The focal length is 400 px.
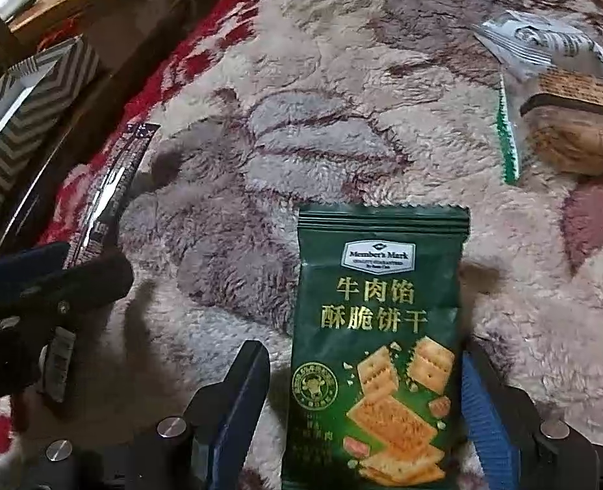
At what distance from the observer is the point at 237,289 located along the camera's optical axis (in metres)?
0.135

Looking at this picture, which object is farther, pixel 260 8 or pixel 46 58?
pixel 46 58

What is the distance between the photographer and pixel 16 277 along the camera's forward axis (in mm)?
160

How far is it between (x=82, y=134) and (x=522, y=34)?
0.286 meters

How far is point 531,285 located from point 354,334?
0.064 metres

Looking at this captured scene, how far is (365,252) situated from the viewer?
11.4cm

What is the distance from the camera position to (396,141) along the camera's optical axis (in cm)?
16.1

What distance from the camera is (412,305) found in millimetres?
107

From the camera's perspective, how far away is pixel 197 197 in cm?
16.6

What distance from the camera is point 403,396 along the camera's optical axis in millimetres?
101

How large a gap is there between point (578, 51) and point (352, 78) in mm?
113

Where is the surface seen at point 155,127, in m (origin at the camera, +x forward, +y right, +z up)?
(0.186, -0.074, 0.058)

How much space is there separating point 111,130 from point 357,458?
274 mm

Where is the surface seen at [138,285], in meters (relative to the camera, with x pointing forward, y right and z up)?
(0.165, -0.072, -0.017)

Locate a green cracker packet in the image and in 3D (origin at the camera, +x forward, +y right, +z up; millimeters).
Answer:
(378, 351), at (106, 21, -29)

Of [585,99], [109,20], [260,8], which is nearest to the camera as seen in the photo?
[585,99]

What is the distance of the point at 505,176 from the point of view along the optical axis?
0.141 metres

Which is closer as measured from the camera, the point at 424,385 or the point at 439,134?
the point at 424,385
